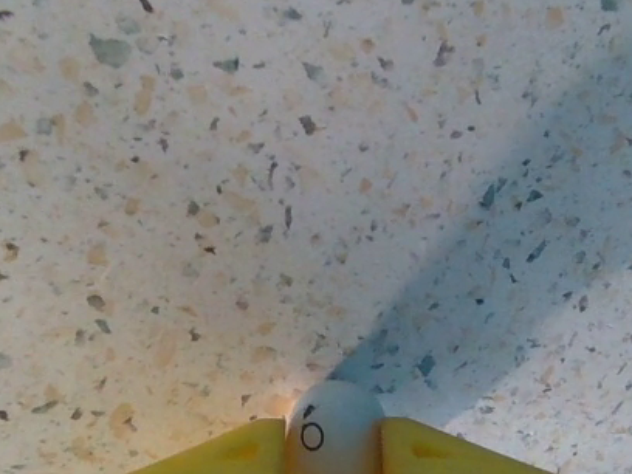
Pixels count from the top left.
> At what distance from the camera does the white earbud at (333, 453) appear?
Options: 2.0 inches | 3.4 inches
3.4 inches
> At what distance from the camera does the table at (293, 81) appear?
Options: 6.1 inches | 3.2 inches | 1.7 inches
3.2 inches
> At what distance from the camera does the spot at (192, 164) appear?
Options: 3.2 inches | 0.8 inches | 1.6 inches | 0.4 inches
3.2 inches
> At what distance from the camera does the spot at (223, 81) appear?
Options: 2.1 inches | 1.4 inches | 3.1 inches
3.1 inches
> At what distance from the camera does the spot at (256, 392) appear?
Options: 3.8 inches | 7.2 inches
3.8 inches
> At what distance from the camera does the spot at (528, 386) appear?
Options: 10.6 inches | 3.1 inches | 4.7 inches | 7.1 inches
4.7 inches
